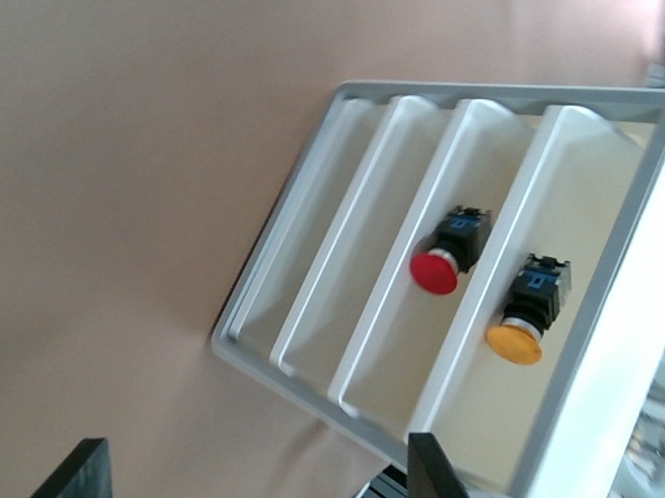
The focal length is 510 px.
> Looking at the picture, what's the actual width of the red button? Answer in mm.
35 millimetres
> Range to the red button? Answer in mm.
370 millimetres
